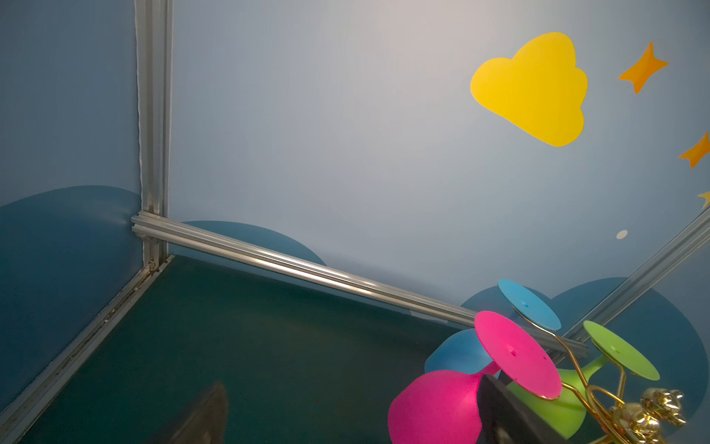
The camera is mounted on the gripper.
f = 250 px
Q1. What is the depth value of the point at (463,60)?
A1. 0.405 meters

Q2. What is the depth value of the point at (624,272)?
A2. 0.680 meters

Q3. Tell me the distance from the viewpoint to the point at (384,19).
A3. 0.371 meters

